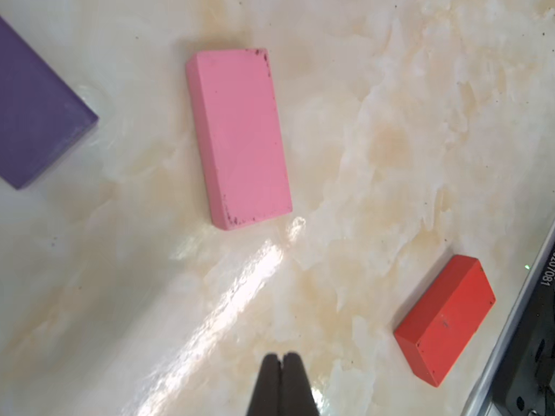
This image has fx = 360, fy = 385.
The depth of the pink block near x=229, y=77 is 13.0 cm.
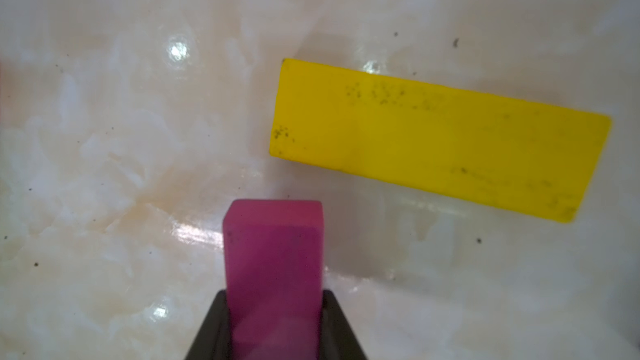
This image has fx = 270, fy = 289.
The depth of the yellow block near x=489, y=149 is 8.1 cm.
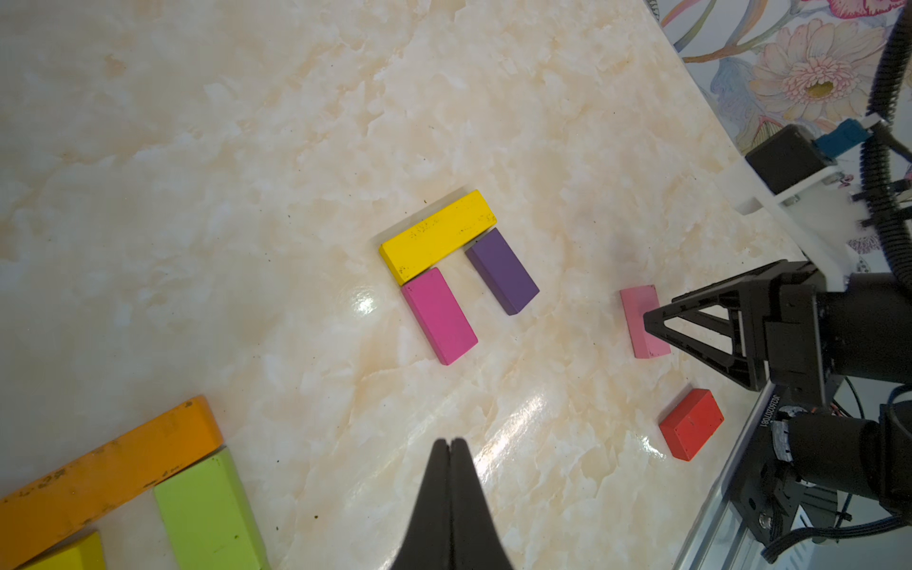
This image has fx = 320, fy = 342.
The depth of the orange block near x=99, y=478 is 15.0 cm.
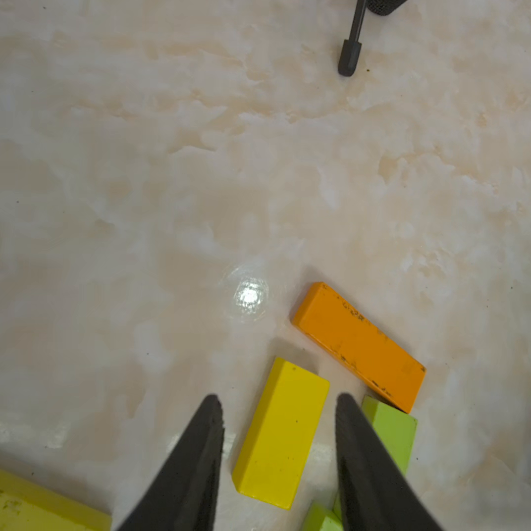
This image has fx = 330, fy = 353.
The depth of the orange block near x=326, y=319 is 18.8 cm.
